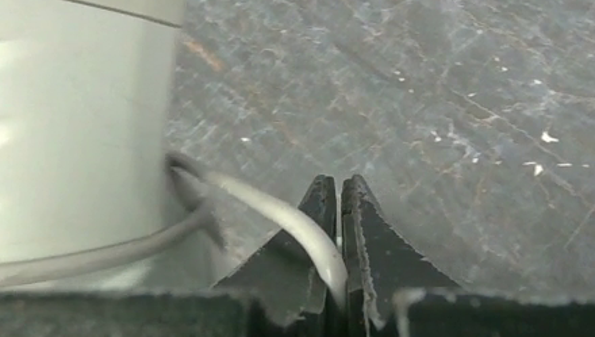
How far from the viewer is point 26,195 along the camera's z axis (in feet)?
0.367

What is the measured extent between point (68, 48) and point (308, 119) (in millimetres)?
354

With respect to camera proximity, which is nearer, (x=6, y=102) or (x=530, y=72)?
(x=6, y=102)

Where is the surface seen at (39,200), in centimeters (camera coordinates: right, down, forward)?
(-4.7, 0.6, 11.3)

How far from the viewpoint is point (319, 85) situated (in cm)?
47.0

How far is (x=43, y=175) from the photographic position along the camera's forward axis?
4.41 inches

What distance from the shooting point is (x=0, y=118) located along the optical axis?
0.107 m

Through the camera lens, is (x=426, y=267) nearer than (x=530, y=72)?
Yes

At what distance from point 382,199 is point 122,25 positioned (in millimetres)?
316

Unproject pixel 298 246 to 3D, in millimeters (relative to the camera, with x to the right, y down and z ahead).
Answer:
(0, 13, 99)

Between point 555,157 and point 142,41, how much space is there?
13.23 inches

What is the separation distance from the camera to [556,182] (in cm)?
37.5

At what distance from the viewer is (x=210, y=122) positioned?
1.604ft

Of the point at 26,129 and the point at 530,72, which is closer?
the point at 26,129

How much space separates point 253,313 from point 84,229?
0.087 meters

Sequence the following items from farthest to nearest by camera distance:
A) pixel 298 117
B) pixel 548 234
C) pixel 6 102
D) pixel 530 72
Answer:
pixel 298 117
pixel 530 72
pixel 548 234
pixel 6 102

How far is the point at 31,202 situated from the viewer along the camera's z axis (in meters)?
0.112

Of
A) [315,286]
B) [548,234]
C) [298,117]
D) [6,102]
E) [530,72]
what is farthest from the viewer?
[298,117]

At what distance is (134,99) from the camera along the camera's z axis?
117mm

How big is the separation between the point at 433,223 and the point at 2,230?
0.316m

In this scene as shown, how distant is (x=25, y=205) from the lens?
0.112 meters

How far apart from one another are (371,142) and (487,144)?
8.4 cm

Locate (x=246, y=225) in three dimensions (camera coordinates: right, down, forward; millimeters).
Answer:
(-36, 41, 437)
